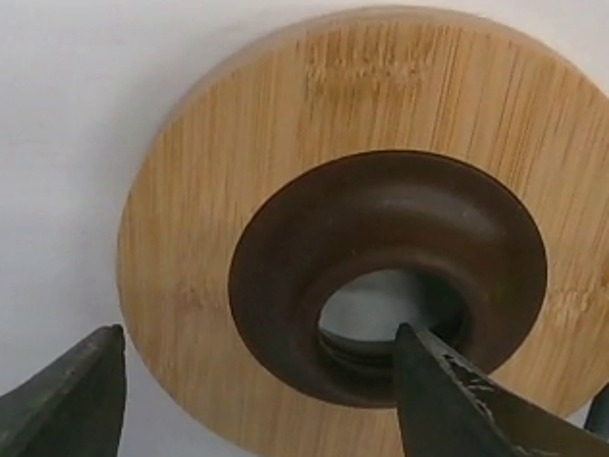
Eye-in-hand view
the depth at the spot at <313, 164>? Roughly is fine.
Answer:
It's about 15 cm away.
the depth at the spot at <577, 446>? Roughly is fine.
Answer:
It's about 9 cm away.
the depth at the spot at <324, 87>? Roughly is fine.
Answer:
It's about 14 cm away.
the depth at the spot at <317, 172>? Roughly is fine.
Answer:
It's about 15 cm away.
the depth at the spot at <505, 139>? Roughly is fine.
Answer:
It's about 15 cm away.
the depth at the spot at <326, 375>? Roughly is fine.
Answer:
It's about 17 cm away.
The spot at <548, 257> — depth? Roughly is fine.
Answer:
Maybe 16 cm.
